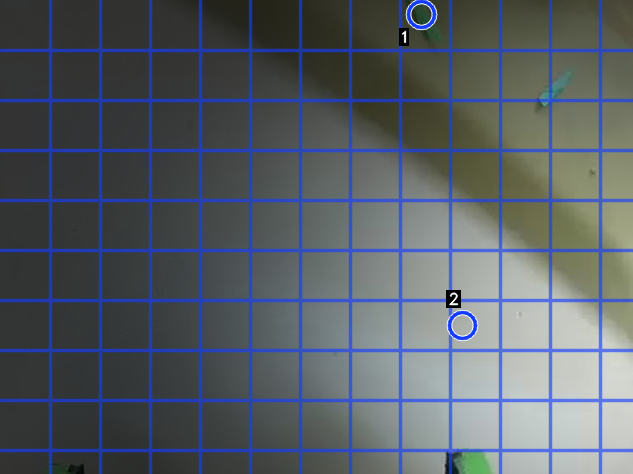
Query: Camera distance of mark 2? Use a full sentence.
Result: The depth at mark 2 is 26.6cm.
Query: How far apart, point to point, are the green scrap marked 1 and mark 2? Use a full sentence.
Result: A straight line from the green scrap marked 1 to mark 2 would be 15.1cm long.
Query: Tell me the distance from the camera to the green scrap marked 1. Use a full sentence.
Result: From the viewpoint of this photo, the green scrap marked 1 is 29.3cm away.
